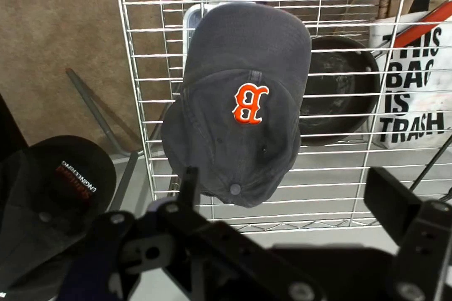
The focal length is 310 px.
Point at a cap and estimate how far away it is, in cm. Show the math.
Location: (230, 133)
Edges: (182, 82), (298, 122)
Apparent size = √((298 − 182)² + (122 − 82)²) = 123 px
Actual size ≈ 15.2 cm
Distance = focal length × actual size ÷ apparent size = 310 × 15.2 ÷ 123 = 38.3 cm
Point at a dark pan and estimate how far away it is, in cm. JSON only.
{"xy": [351, 61], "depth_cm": 71.2}
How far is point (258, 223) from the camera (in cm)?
54.4
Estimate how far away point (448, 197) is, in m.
0.52
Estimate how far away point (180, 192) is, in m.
0.13
